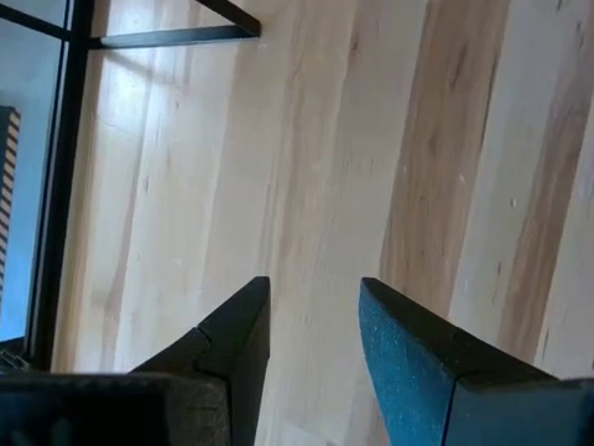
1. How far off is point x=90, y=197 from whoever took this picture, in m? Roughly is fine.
0.38
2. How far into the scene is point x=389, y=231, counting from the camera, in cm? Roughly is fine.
24
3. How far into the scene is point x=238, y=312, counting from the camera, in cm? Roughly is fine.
8
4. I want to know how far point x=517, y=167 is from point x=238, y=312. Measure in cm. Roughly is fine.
19
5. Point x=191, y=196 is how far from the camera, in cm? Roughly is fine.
32
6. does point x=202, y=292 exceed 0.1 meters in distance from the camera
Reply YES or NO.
YES
